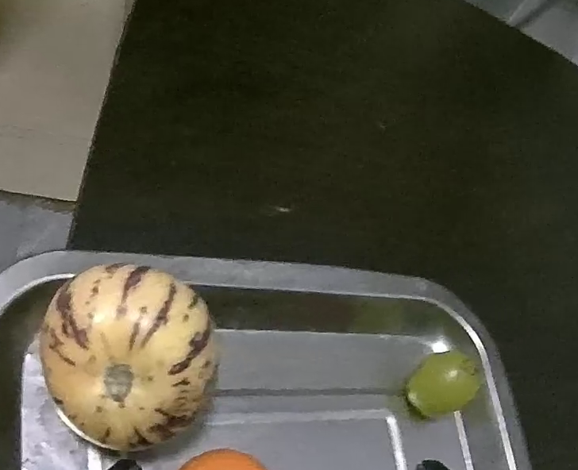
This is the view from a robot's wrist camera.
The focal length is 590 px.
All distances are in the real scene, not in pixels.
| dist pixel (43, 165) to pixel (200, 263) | 102.4 cm |
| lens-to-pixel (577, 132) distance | 44.0 cm |
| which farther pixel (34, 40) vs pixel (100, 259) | Pixel (34, 40) |
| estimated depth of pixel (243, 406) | 19.7 cm |
